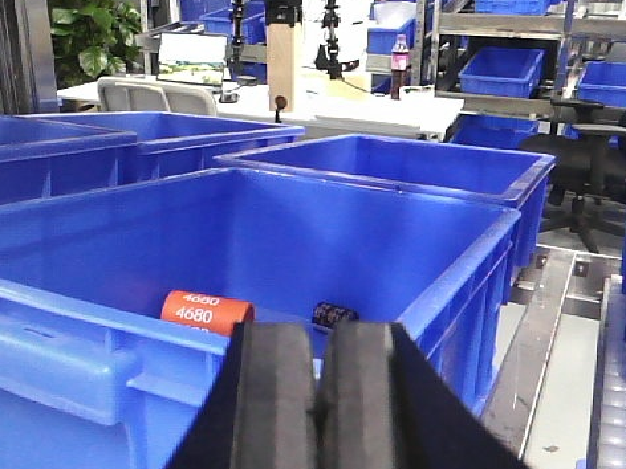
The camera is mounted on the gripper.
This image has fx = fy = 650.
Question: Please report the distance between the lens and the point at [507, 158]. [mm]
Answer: 1008mm

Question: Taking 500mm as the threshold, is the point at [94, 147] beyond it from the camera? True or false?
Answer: True

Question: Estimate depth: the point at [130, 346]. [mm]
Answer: 274mm

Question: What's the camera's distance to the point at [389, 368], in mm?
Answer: 103mm

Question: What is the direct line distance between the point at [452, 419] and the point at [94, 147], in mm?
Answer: 689mm

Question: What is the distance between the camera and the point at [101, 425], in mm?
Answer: 295mm

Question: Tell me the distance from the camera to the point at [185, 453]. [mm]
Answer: 86mm

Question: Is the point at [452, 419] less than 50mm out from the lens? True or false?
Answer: False

